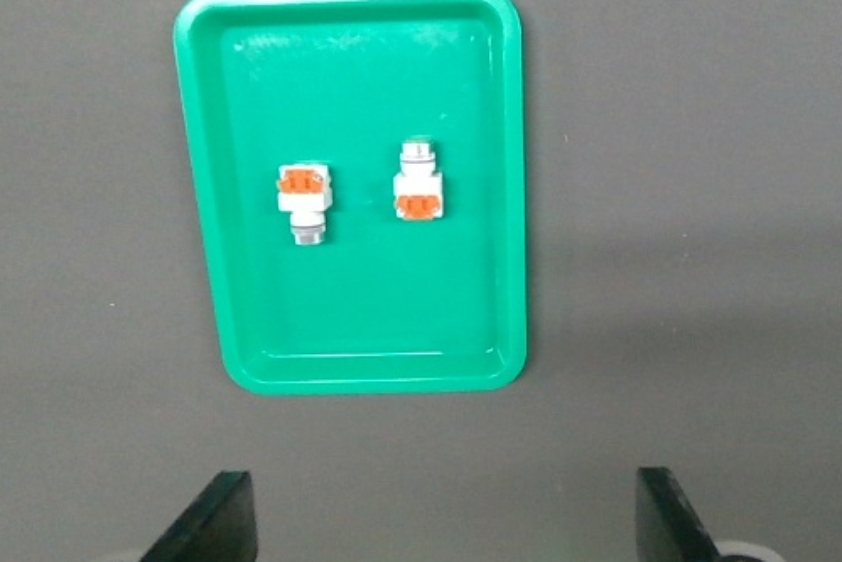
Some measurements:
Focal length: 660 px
> What distance along the pointing axis separates the jaws from the green tray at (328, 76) in centimetres? A rough figure will do.
38
> What two moves in the plane perpendicular to the gripper's axis would put the TCP in line with the green tray in centimetres? A rough figure will do. Count right and up as positive.
(-12, 18)
